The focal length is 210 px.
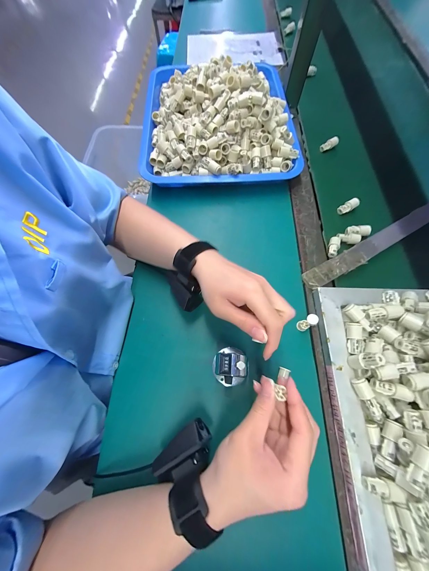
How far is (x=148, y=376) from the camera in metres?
0.325

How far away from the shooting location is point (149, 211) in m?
0.337

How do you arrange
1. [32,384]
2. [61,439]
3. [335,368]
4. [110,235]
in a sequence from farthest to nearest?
[110,235] > [335,368] > [61,439] > [32,384]

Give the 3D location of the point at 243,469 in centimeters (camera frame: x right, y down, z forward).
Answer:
(2.5, 16.3, 18.2)

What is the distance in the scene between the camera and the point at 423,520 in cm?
20.9

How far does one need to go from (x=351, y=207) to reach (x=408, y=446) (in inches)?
15.43

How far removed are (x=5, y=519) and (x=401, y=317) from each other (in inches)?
19.31

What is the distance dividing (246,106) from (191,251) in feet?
1.136

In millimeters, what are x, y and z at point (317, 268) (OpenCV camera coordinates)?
(178, -30, 358)

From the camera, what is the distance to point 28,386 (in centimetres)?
17.4

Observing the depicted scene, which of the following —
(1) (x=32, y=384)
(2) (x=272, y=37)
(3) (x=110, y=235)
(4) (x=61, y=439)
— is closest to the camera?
(1) (x=32, y=384)

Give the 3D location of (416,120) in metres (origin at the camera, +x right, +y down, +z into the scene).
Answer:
(0.578, -0.472, 0.591)

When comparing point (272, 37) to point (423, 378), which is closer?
point (423, 378)

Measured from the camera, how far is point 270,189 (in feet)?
1.469

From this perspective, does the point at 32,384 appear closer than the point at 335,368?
Yes

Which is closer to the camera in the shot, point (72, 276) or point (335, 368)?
point (72, 276)

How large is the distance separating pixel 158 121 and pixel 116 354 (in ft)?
1.692

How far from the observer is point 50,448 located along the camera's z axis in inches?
7.95

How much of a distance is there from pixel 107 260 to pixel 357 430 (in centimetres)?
40.4

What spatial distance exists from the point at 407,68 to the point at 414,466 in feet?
3.429

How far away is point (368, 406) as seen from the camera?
0.263m

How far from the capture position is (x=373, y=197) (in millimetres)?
455

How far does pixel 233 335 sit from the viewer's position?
1.141 ft
